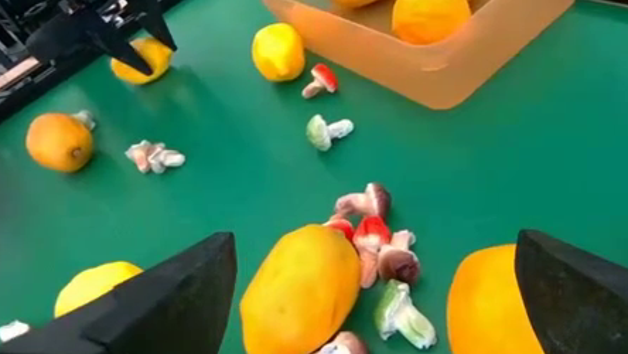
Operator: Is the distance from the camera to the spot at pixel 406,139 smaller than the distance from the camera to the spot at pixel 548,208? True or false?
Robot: false
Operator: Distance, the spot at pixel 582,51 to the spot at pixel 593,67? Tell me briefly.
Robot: About 0.021 metres, straight-line.
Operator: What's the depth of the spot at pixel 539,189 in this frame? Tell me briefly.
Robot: 0.278 metres or so.
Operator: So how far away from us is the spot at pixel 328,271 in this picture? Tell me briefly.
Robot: About 0.241 metres from the camera.
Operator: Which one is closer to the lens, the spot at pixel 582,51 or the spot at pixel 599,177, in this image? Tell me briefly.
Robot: The spot at pixel 599,177, it seems.
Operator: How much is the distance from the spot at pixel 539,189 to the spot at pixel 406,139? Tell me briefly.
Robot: Roughly 0.104 metres.
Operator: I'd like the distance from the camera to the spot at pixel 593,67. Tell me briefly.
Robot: Roughly 0.326 metres from the viewpoint.
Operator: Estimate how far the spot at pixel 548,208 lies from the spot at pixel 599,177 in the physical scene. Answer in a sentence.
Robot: It's about 0.037 metres.
